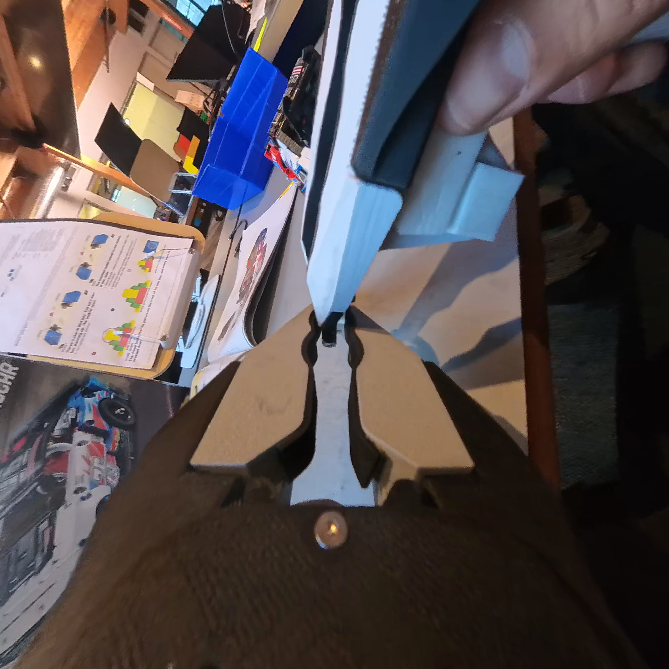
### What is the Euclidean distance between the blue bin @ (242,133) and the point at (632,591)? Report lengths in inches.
37.4 inches

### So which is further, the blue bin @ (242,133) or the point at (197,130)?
The point at (197,130)

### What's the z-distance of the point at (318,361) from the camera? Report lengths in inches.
9.1 inches

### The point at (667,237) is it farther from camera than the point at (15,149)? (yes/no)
No

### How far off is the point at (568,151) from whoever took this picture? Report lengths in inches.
8.9 inches

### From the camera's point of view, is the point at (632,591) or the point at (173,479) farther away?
The point at (632,591)

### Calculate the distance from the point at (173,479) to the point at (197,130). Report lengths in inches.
197.2 inches

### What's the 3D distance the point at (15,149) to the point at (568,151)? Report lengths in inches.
314.6 inches

